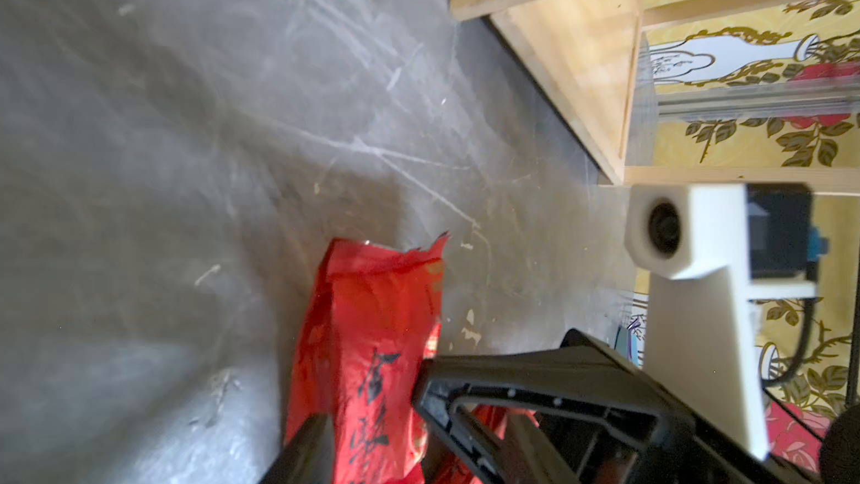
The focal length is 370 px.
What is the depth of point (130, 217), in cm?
8.2
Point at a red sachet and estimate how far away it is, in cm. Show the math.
Pixel: (374, 312)
Edges: (290, 389), (411, 402)
Size in the image = √((411 − 290)² + (402 − 389)²) = 122 px
True size ≈ 4.1 cm
Depth = focal length × true size ÷ size in the image = 370 × 4.1 ÷ 122 = 12.4 cm
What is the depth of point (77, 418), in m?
0.078
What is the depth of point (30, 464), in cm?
7.3
